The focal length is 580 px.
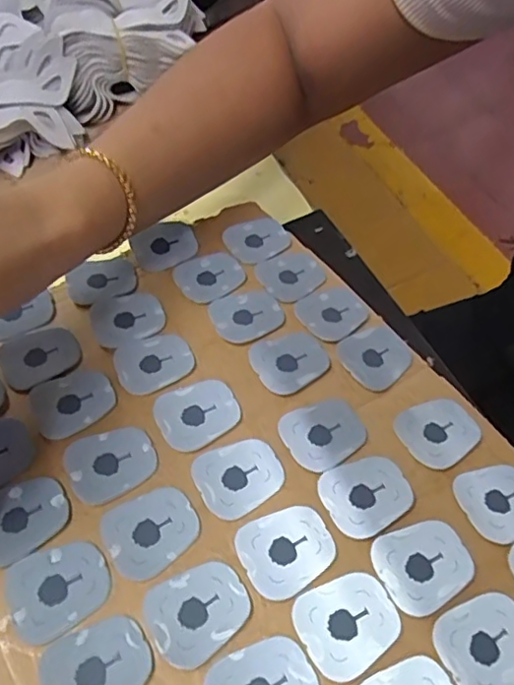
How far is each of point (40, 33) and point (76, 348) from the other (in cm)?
30.0

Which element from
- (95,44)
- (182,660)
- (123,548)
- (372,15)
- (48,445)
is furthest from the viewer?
(95,44)

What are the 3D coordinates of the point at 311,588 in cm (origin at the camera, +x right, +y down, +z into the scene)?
(2.2, 9.9, 22.9)

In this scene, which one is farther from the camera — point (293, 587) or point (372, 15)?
point (372, 15)

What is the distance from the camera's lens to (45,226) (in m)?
0.237

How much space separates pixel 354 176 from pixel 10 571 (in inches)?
54.53

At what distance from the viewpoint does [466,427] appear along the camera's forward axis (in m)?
0.282

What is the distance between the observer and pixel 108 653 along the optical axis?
21.3cm

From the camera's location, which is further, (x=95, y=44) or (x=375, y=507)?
(x=95, y=44)

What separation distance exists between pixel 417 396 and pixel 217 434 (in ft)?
0.347

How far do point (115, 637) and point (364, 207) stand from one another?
53.93 inches

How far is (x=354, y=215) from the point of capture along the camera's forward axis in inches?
57.41

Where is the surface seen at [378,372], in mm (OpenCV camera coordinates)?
(63, 16, 301)

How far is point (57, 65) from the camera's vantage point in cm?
46.3

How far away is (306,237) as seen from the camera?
37.5 centimetres

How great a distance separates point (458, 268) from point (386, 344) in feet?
3.656

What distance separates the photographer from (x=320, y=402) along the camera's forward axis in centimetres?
28.8

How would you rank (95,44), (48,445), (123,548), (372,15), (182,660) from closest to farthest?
(182,660) < (123,548) < (48,445) < (372,15) < (95,44)

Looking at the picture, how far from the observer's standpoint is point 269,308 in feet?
1.066

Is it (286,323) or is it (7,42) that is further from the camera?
(7,42)

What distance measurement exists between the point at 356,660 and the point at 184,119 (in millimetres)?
257

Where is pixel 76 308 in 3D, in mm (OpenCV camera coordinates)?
(-99, -18, 320)

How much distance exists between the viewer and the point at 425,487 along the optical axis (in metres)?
0.260
